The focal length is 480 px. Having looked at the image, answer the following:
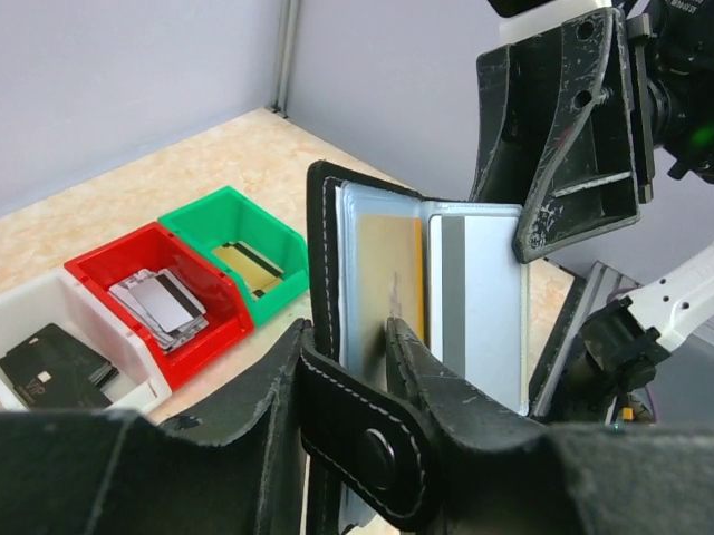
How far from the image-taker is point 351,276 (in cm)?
12.7

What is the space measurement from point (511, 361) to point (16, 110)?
68.6 cm

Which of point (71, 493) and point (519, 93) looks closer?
point (71, 493)

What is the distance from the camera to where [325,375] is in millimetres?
105

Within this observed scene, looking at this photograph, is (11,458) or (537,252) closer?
(11,458)

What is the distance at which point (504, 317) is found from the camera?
20.1 centimetres

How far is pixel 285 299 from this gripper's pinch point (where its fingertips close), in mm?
474

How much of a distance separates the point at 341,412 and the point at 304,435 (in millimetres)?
17

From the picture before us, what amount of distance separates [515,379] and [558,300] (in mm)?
626

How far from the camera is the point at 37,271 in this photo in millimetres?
596

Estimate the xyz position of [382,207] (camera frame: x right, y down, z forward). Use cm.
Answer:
(0.7, -1.8, 14.5)

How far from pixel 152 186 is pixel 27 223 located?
18.2 cm

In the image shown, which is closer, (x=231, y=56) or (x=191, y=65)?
(x=191, y=65)

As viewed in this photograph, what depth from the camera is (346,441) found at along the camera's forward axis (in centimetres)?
9.9

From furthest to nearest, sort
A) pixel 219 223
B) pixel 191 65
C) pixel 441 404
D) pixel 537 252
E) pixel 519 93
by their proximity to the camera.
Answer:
pixel 191 65 → pixel 219 223 → pixel 519 93 → pixel 537 252 → pixel 441 404

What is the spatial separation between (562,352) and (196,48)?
75.6 centimetres

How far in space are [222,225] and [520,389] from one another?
55.1 cm

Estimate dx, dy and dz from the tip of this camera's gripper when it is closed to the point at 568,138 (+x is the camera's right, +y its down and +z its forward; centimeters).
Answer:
(9.6, -7.6, 6.4)

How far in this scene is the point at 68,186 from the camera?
0.718 metres

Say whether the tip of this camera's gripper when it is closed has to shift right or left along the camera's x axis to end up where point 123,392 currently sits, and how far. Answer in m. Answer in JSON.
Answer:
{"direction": "left", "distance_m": 0.245}

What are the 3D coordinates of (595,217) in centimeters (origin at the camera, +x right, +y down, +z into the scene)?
(11.6, -2.4, 23.6)

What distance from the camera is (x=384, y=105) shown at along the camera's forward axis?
37.14 inches

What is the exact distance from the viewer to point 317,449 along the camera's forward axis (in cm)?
10.7

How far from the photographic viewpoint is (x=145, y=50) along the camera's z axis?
72.0 centimetres

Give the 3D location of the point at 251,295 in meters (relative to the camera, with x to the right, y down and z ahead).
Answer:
(-0.125, 0.034, 0.570)

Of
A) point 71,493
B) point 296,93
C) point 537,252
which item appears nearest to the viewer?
point 71,493

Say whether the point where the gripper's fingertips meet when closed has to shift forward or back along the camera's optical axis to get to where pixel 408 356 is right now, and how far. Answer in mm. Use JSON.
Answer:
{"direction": "back", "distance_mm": 36}
